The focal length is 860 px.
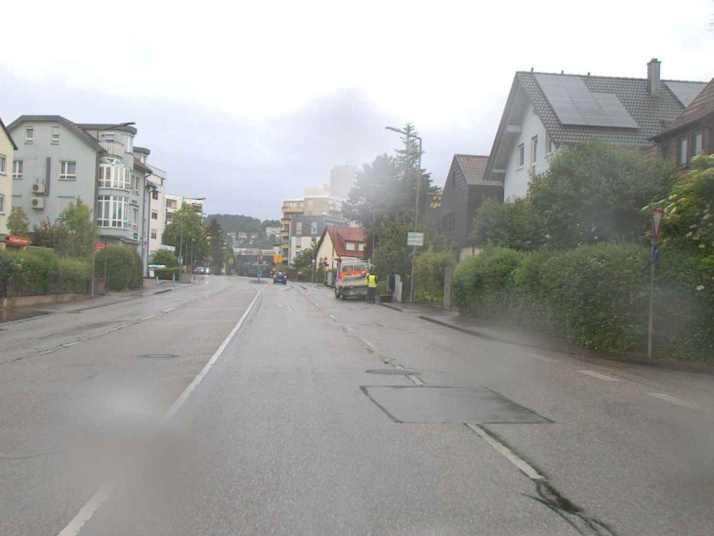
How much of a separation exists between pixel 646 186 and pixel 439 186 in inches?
1876

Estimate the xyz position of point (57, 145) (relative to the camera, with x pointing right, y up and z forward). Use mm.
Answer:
(-24147, 9361, 68608)

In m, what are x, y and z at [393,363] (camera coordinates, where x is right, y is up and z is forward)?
(0.65, -1.62, 15.18)

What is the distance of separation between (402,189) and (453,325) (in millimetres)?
44730

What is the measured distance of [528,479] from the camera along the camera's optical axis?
6651 mm

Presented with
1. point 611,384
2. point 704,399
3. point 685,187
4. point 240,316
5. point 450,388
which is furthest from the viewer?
point 240,316

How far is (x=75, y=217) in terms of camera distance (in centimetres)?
6276

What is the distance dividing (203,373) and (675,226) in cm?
1084

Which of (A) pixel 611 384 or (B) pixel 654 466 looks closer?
(B) pixel 654 466

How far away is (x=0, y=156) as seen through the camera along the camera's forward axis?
5969 centimetres

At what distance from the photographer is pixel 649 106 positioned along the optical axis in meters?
39.8

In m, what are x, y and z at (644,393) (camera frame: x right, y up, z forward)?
(3.98, -1.65, 12.00)

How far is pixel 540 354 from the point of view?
1770cm

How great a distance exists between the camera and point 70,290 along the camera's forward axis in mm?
39996

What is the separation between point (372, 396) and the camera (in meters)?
11.0

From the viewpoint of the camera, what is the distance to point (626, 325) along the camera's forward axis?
19.6 m

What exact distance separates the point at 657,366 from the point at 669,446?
9.87m

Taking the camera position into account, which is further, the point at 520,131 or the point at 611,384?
the point at 520,131

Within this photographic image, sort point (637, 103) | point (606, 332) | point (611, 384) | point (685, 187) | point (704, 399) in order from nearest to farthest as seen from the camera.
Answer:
1. point (704, 399)
2. point (611, 384)
3. point (685, 187)
4. point (606, 332)
5. point (637, 103)

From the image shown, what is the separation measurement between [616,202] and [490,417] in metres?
12.9

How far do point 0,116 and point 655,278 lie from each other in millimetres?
52123

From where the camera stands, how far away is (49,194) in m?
68.7

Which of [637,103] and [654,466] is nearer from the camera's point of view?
[654,466]
